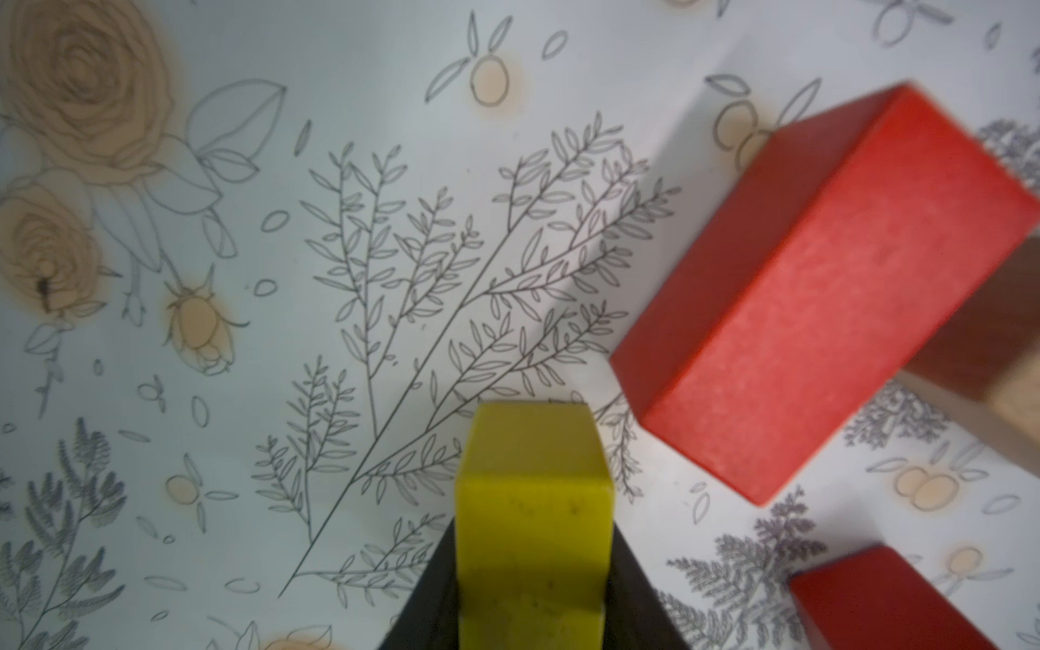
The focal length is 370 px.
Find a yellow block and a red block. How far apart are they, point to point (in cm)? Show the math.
Yellow block: at (532, 483), depth ≈ 6.8 cm
Red block: at (872, 215), depth ≈ 5.4 cm
Offset across the image ≈ 6.6 cm
Depth offset = 6.8 - 5.4 = 1.4 cm
Straight-line distance = sqrt(offset across the image^2 + depth offset^2) = sqrt(6.6^2 + 1.4^2) = 6.7 cm
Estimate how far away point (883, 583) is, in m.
0.09
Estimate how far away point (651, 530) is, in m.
0.10
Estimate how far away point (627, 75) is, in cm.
7.4
